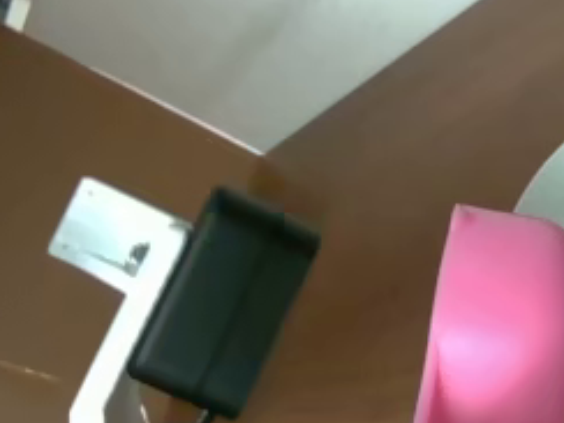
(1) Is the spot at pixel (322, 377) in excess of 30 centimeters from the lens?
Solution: yes
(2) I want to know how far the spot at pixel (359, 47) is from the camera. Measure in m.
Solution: roughly 0.862 meters
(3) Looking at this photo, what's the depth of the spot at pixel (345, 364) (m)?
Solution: roughly 0.626 meters
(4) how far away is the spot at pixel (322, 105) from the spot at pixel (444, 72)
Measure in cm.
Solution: roughly 29.3 centimeters
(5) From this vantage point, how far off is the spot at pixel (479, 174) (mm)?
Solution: roughly 576 millimeters
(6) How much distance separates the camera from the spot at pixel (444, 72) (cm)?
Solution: roughly 71.6 centimeters
